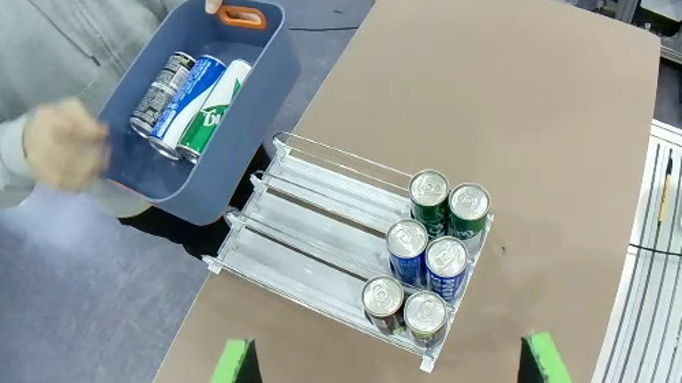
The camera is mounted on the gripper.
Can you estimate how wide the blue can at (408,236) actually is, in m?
Something like 0.041 meters.
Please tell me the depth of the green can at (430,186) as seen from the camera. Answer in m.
The green can at (430,186) sits about 0.620 meters away.
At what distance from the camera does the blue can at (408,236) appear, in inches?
I'd estimate 23.2 inches.
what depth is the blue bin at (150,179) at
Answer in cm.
Depth: 61.0 centimeters.
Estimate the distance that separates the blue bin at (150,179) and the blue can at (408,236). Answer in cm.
I'd say 35.4 centimeters.
